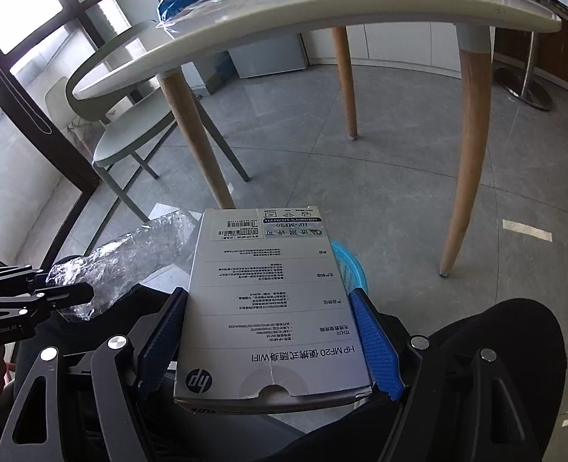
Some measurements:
grey floor position in the image = [397, 170]
which nearer the spot at pixel [50, 185] vs the flat white box @ [270, 305] = the flat white box @ [270, 305]
